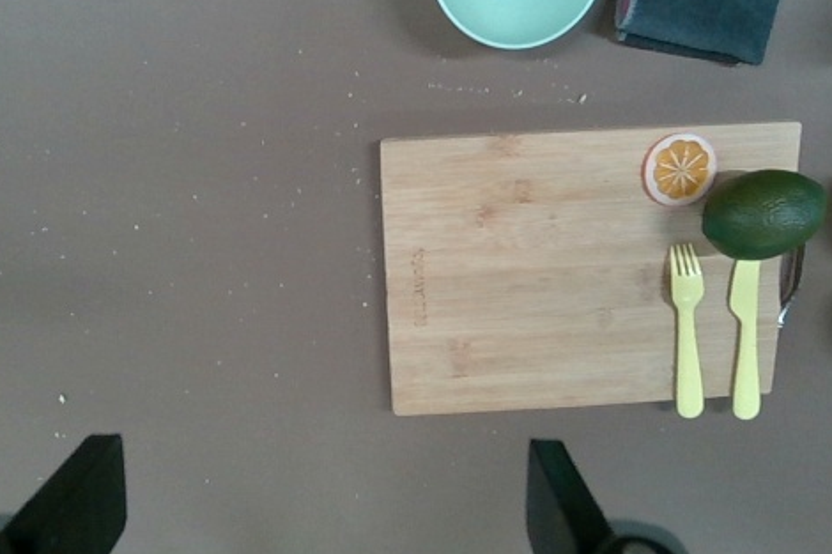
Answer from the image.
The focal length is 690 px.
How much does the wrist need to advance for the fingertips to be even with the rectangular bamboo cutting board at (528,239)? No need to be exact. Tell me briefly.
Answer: Looks like 15 inches.
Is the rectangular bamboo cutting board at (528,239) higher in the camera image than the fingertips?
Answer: Yes.
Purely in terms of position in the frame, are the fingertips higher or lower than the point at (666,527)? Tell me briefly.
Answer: In the frame, the fingertips appear higher than the point at (666,527).
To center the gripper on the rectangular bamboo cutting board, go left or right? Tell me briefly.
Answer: Right, no doubt.
